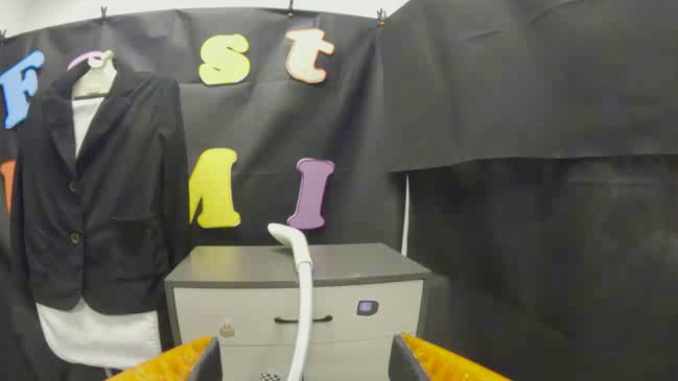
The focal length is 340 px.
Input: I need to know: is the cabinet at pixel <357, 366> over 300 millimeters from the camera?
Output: Yes
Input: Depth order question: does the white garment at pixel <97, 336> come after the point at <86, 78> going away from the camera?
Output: No
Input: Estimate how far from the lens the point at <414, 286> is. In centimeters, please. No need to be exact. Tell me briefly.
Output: Relative to the camera, the point at <414, 286> sits at a depth of 67 centimeters.
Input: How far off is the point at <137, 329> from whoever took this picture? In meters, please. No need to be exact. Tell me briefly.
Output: In this image, the depth of the point at <137, 329> is roughly 0.58 meters.
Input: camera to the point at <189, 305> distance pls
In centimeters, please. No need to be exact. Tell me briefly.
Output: The depth of the point at <189, 305> is 55 centimeters.
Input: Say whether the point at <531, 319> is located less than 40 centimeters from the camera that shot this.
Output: No
